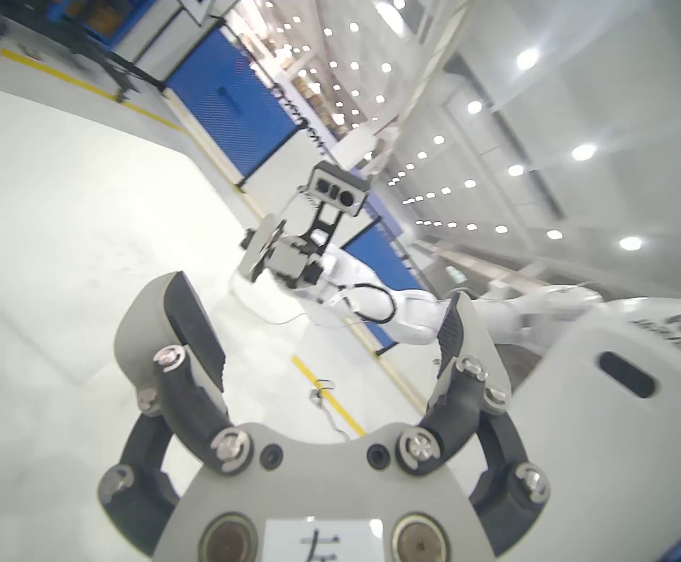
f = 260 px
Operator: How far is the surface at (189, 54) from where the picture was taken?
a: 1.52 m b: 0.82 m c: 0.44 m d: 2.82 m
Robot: d
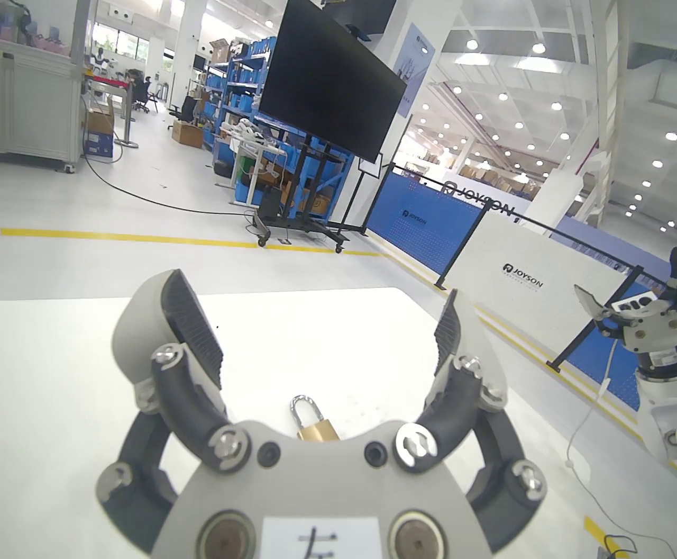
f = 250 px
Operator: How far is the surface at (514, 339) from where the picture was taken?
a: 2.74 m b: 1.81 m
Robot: a
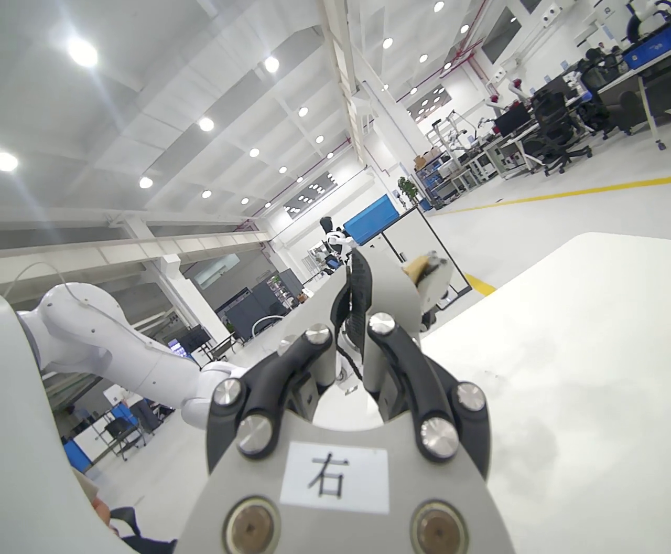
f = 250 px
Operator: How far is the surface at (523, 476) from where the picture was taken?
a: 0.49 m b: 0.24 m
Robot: b
